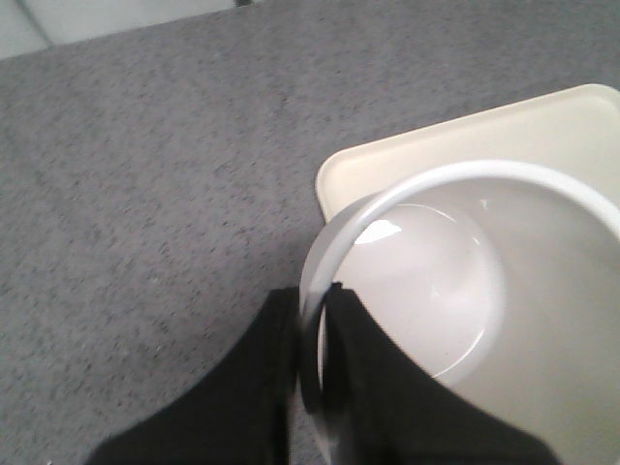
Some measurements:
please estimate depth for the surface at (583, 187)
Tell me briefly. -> Roughly 123 millimeters.
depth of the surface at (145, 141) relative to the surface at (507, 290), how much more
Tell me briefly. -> 262 millimeters, approximately.
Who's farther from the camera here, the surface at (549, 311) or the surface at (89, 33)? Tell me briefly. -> The surface at (89, 33) is further away.
